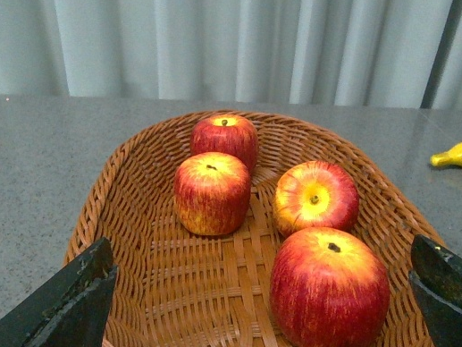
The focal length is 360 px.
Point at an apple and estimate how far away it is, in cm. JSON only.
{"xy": [329, 292], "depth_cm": 18.7}
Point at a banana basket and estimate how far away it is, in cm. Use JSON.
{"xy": [190, 308], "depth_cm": 24.5}
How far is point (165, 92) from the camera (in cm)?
65.6
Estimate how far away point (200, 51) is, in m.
0.640
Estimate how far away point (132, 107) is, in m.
0.624
